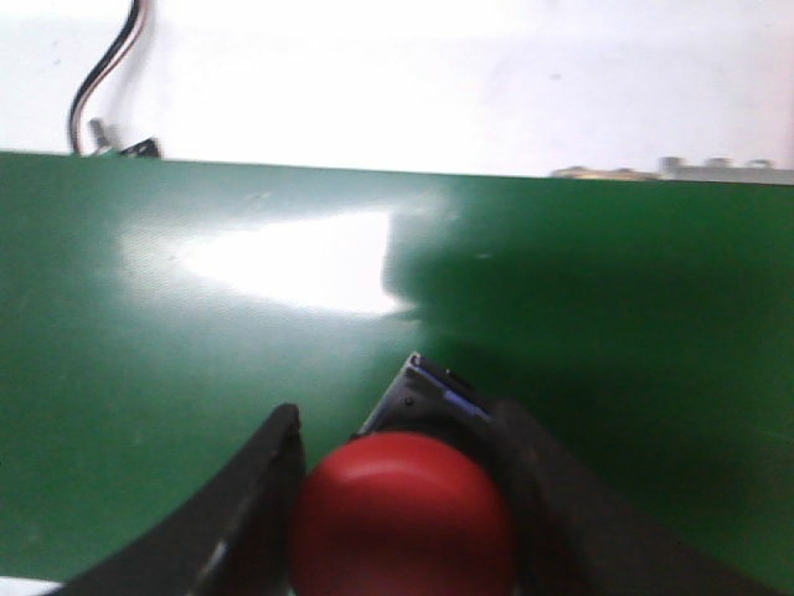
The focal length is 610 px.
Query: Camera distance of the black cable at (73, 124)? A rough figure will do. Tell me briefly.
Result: About 27 cm.
